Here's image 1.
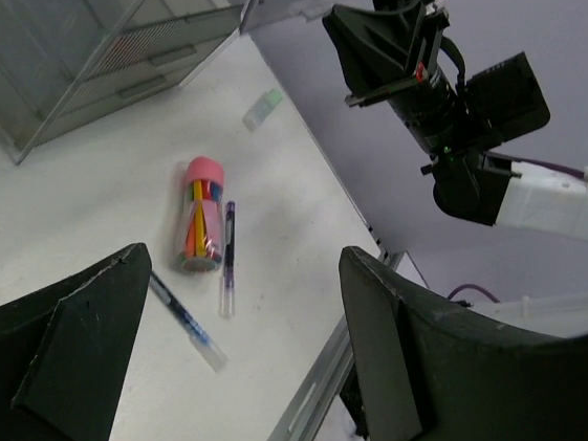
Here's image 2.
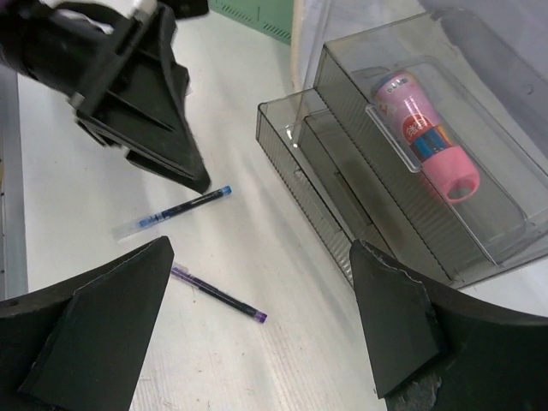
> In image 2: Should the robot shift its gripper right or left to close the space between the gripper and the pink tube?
right
